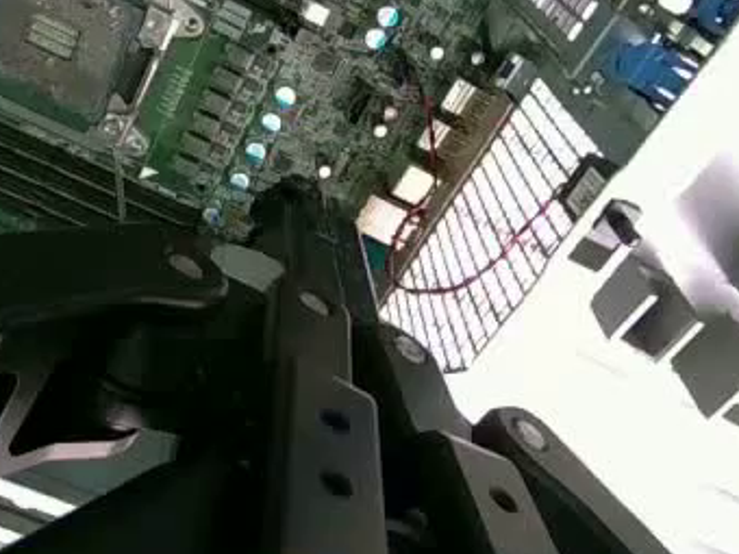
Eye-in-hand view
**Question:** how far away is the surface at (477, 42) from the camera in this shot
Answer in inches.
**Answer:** 14 inches

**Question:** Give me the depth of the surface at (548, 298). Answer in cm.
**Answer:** 23 centimeters

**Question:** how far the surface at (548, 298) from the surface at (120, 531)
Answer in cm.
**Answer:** 17 centimeters

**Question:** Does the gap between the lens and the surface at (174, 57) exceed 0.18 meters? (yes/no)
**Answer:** Yes

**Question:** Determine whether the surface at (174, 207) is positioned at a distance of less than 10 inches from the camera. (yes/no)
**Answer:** No

